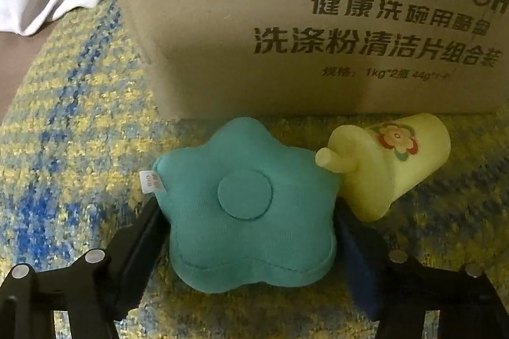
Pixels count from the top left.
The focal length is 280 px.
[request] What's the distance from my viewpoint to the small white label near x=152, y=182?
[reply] Its depth is about 10.4 centimeters.
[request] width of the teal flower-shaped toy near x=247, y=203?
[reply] Close to 6.6 centimeters.
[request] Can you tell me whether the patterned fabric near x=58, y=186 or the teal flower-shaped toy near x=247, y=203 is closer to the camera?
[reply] The teal flower-shaped toy is the nearer one.
